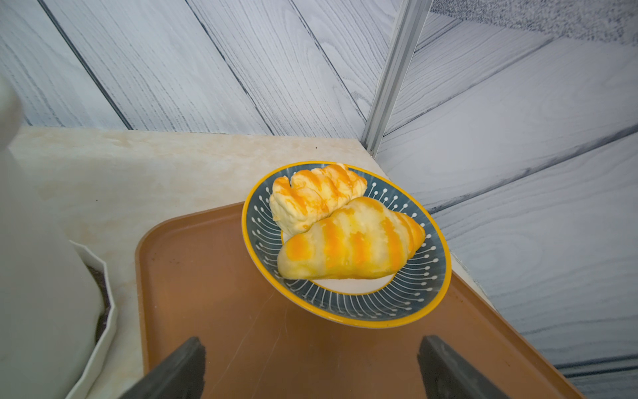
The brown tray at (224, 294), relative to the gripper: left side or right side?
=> left
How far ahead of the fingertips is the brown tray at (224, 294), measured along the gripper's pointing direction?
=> approximately 72 mm
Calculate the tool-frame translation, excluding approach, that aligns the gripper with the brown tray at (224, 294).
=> 75 mm left, 49 mm down
